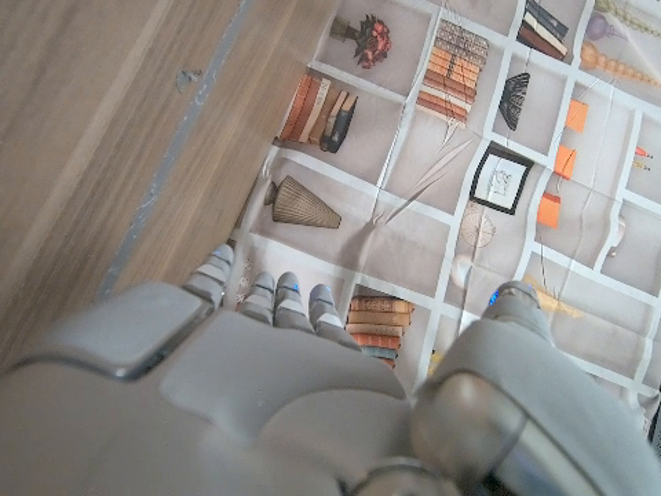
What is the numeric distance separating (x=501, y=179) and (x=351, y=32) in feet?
1.255

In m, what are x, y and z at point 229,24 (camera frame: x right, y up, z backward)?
(-0.084, 0.172, -0.261)

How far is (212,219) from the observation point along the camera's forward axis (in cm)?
40.6

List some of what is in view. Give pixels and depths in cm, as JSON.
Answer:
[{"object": "bookshelf-printed backdrop", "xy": [466, 166], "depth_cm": 57.9}]

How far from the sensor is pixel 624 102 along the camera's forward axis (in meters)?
0.628

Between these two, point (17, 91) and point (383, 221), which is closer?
point (17, 91)

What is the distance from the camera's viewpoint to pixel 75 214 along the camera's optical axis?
182mm

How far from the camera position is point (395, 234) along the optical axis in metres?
0.548

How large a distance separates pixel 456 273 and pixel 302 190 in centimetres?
30.3

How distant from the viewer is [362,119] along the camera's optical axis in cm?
56.4

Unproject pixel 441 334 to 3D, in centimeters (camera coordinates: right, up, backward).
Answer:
(19.0, -13.7, -51.8)

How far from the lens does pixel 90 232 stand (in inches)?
7.89

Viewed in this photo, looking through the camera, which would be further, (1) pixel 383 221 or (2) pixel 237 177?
(1) pixel 383 221

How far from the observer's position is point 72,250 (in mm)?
191

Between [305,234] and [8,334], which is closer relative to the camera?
[8,334]

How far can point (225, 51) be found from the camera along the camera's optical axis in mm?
273

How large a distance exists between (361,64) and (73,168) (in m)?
0.532

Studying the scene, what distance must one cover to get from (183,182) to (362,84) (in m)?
0.409
